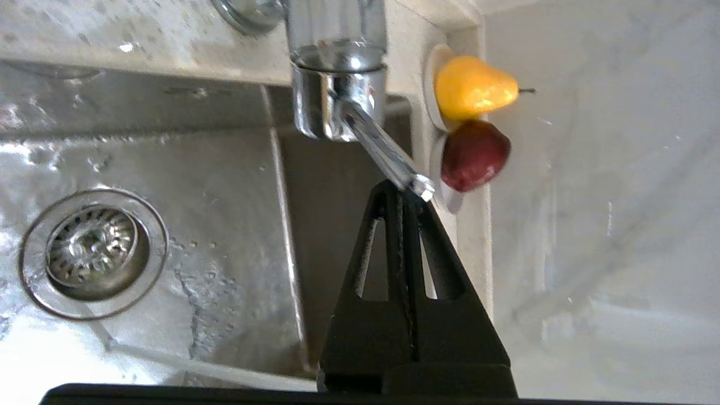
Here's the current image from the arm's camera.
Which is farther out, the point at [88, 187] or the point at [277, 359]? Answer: The point at [277, 359]
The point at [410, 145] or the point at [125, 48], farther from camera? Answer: The point at [410, 145]
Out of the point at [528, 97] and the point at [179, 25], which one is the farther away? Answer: The point at [528, 97]
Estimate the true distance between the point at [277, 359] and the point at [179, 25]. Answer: Roughly 477 mm
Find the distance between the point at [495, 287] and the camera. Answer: Roughly 540 mm
